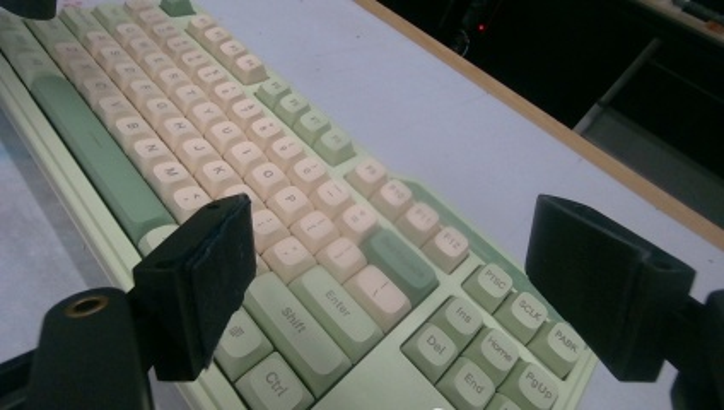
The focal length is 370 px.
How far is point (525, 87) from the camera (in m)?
1.657
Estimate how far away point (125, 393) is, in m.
0.045
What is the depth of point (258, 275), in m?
0.151
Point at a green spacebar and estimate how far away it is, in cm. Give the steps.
Position in the image: (134, 204)
Opposite edges: (82, 169), (114, 144)
Size in the image = sqrt((114 - 82)^2 + (169 - 144)^2) = 41 px
True size ≈ 1.8 cm
Distance from the camera = focal length * true size / size in the image = 370 * 1.8 / 41 = 16.2 cm
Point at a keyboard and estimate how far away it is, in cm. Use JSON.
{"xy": [393, 318], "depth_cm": 15.4}
